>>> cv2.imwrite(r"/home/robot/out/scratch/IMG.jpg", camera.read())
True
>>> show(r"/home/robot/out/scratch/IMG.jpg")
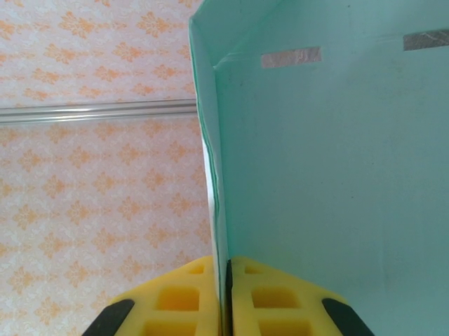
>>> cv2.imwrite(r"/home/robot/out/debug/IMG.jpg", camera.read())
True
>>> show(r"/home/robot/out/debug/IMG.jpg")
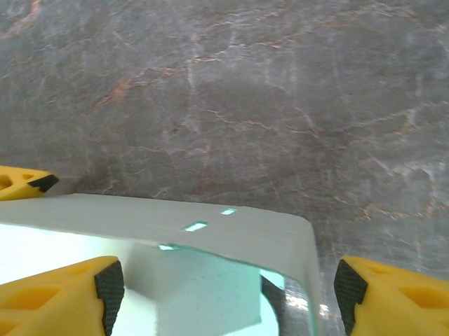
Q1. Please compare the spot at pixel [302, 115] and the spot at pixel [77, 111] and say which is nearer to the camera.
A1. the spot at pixel [302, 115]

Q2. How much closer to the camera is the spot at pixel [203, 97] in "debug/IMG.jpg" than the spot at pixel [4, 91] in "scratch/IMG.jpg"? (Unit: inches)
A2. 16.8in

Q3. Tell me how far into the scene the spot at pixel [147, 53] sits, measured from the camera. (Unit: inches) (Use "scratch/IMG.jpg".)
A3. 21.1in

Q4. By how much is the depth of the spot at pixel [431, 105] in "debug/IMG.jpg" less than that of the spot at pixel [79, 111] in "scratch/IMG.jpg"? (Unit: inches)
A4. 22.2in

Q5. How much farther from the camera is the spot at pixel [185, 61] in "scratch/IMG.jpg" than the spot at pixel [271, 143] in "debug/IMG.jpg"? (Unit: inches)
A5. 15.5in

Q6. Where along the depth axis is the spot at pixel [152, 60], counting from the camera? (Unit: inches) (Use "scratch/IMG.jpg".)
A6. 21.9in

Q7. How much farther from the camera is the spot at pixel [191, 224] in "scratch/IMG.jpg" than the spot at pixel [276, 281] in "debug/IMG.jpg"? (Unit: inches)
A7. 19.8in

